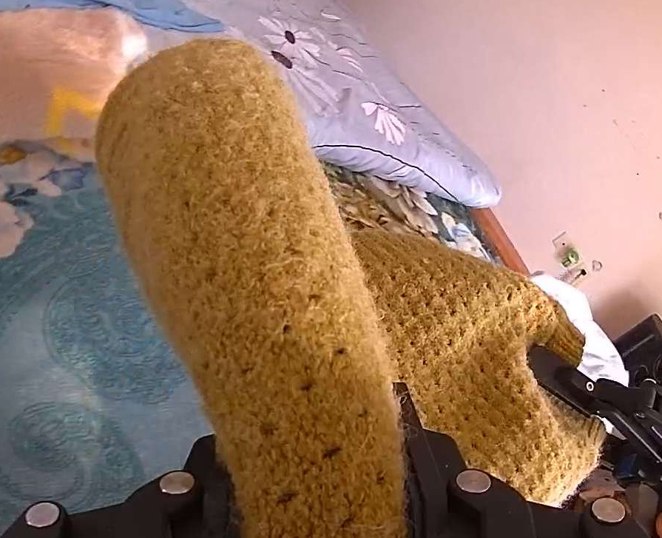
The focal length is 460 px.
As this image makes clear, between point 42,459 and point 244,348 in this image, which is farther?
point 42,459

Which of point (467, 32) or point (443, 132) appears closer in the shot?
point (443, 132)

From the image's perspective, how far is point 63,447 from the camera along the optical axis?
22.8 cm

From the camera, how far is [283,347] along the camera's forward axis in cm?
8.8

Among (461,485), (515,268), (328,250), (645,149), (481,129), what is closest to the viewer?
(461,485)

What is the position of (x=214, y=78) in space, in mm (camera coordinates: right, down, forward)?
(-29, -48, 105)

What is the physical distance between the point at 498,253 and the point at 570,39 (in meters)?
1.68

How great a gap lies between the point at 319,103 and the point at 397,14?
2.51m

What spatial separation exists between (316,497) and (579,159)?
7.530ft

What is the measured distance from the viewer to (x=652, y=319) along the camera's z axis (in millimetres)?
1471

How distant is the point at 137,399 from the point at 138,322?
0.211ft

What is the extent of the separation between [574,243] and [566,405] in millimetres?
2046

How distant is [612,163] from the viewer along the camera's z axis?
182.3cm

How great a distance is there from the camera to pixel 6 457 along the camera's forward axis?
0.648 feet

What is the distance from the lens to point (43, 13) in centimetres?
35.5

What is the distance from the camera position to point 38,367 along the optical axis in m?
0.25

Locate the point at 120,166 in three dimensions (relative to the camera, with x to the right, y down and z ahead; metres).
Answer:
(-0.051, -0.025, 0.101)

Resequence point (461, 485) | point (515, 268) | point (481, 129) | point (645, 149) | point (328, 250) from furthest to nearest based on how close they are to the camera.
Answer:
point (481, 129), point (645, 149), point (515, 268), point (328, 250), point (461, 485)

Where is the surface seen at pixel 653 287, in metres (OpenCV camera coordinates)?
(1.469, 0.078, 1.690)

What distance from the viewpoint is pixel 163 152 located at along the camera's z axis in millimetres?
97

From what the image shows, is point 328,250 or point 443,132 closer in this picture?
point 328,250

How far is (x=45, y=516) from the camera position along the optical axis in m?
0.06

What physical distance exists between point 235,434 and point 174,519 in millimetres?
21
